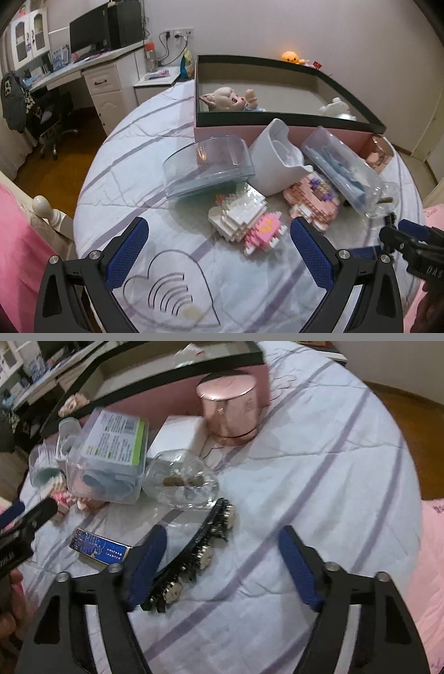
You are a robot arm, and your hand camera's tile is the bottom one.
Q1. Tell me the width of the shiny rose-gold round tin at (229, 410) in the real world. Reply in plain English.
A1. Something like 4.5cm.

Q2. Please give distance of the round bench at (336, 458) from the shiny rose-gold round tin at (229, 410). Reply in plain English.
A2. About 9.3cm.

Q3. Tell me how far into the scene the round bench at (336, 458) sits, measured from the camera. Reply in plain English.
A3. About 13.8cm.

